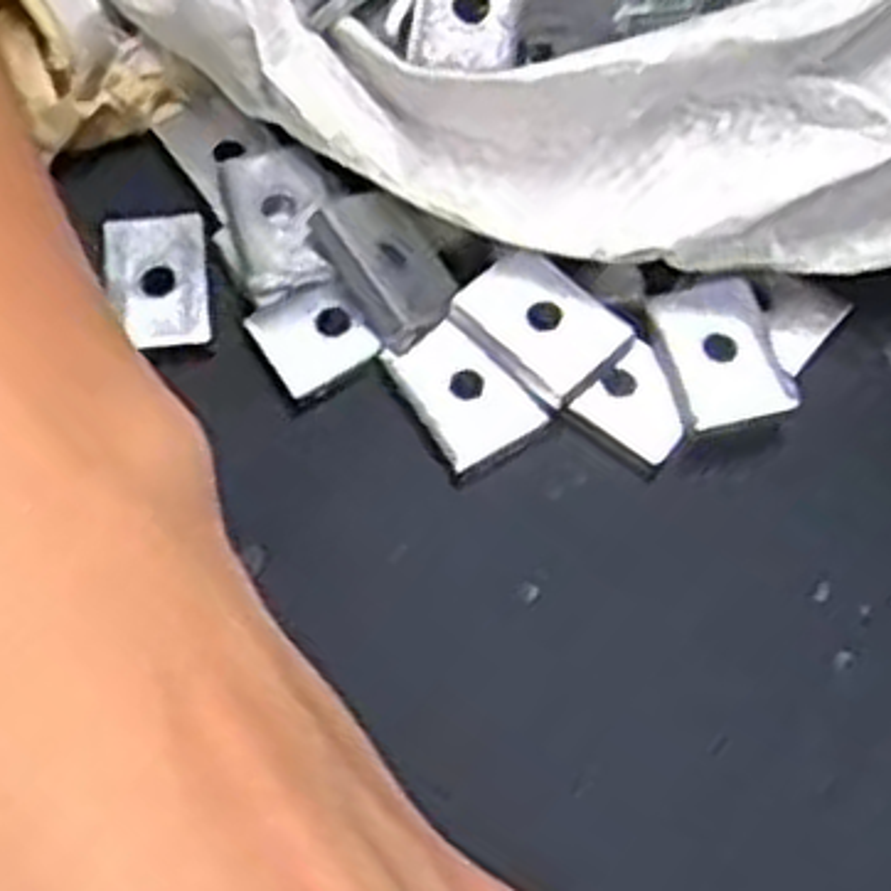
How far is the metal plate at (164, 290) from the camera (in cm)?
30.3
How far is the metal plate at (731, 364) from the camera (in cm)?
29.2
